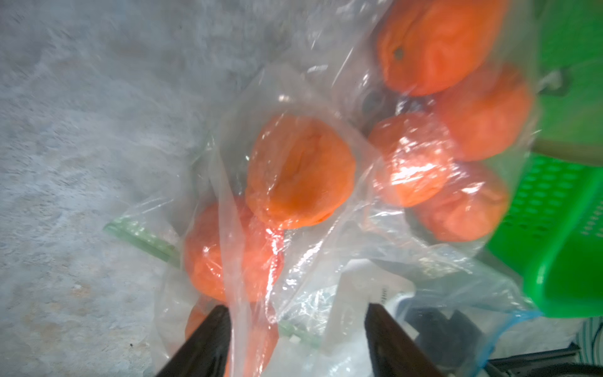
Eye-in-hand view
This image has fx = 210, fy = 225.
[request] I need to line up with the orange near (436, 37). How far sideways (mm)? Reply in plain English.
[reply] Best guess: 84 millimeters to the right.
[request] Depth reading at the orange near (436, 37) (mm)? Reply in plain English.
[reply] Roughly 127 millimeters from the viewpoint.
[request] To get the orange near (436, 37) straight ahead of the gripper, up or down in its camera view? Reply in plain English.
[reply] The answer is up.
